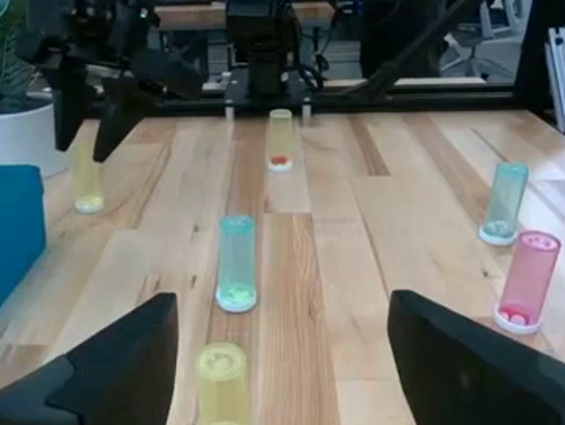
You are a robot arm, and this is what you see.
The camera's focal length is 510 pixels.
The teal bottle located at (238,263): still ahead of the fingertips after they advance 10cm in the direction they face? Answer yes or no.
Yes.

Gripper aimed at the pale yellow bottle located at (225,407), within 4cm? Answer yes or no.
No.

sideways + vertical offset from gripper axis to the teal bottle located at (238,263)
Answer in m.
0.014 left, 0.082 down

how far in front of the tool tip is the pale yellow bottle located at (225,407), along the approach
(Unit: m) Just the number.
0.088

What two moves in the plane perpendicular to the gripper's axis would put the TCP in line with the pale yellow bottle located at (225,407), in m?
0.018 left, 0.097 down

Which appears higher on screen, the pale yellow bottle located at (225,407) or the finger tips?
The finger tips.

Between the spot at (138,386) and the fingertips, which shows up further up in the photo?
The fingertips.

